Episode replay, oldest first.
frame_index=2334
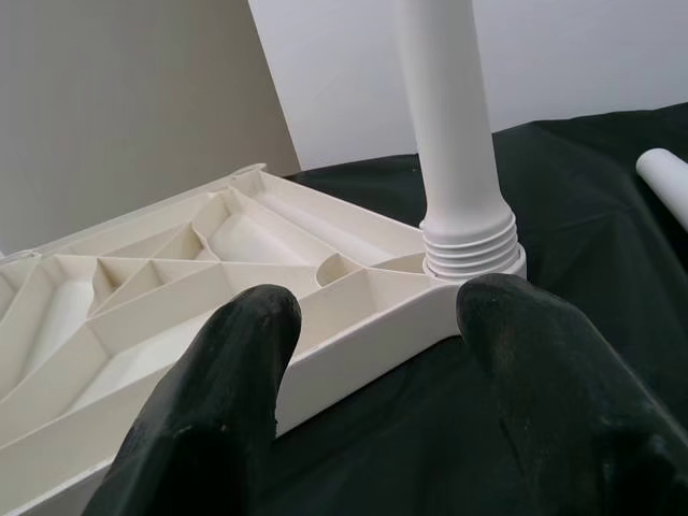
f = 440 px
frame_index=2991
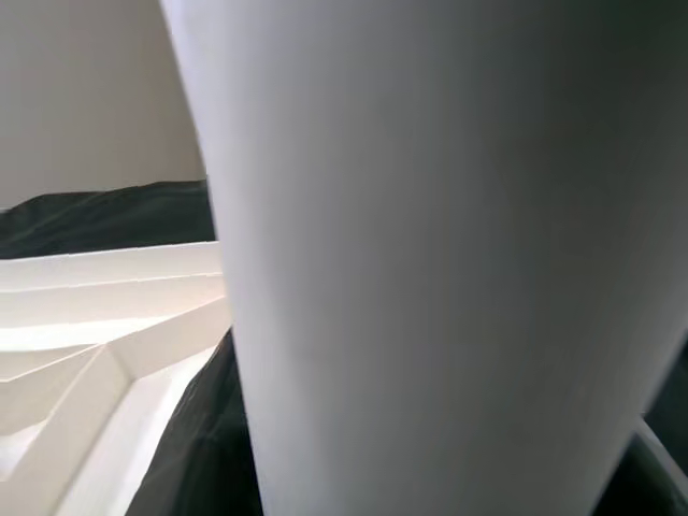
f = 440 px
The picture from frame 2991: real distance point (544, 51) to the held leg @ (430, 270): 0.02 metres.
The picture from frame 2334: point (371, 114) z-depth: 0.56 metres.
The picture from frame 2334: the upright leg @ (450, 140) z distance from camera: 0.19 metres.
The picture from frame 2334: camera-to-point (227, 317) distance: 0.08 metres.
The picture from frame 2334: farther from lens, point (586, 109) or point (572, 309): Point (586, 109).
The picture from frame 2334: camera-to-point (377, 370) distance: 0.19 metres.
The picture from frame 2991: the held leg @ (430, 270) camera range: 0.05 metres.
